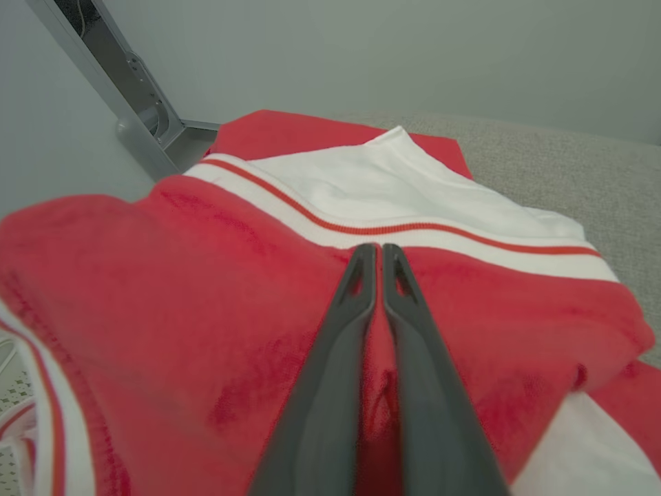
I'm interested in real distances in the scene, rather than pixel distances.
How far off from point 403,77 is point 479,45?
0.124 m

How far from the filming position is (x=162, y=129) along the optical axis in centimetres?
79.7

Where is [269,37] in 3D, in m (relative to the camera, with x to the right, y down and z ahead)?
(-0.101, -0.351, 0.555)

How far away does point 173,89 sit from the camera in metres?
0.747

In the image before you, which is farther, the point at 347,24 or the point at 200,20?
the point at 200,20

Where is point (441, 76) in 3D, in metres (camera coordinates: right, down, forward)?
(0.170, -0.266, 0.494)

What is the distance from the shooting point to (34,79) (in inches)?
16.41

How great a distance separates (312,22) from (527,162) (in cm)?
44.7

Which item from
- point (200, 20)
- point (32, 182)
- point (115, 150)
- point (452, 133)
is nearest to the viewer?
point (452, 133)

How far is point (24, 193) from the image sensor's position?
443mm

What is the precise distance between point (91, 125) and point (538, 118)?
2.151ft

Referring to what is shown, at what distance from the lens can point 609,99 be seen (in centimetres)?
41.7

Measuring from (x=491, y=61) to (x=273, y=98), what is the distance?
1.328 ft

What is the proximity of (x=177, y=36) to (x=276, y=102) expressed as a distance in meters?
0.207

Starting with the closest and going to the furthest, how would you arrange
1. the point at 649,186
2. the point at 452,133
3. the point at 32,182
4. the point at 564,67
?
the point at 649,186, the point at 452,133, the point at 564,67, the point at 32,182

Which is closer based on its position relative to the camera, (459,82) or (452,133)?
(452,133)

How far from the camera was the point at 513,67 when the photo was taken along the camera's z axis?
1.442 ft

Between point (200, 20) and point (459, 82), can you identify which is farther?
point (200, 20)

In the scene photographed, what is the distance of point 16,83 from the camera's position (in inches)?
15.81

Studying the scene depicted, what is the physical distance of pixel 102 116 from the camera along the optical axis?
500mm

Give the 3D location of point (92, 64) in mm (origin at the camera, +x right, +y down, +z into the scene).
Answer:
(-325, -251, 472)

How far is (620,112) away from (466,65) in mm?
232

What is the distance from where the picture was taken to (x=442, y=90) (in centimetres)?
51.1
